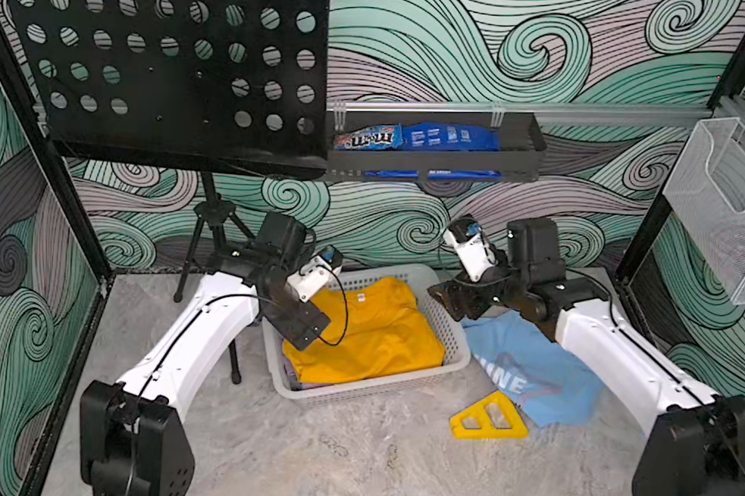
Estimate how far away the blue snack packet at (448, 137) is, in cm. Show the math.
Opposite edges: (396, 137), (500, 137)
True span ≈ 18.6 cm
Apparent span = 500 - 396 = 104 px
Focal length ≈ 550 px
Distance = focal length · true span / apparent span = 550 · 18.6 / 104 = 98.4 cm
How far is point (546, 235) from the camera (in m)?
0.697
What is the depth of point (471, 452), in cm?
95.9
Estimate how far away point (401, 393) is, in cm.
102.1
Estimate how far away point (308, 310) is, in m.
0.807
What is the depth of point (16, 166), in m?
0.963
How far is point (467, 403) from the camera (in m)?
1.010
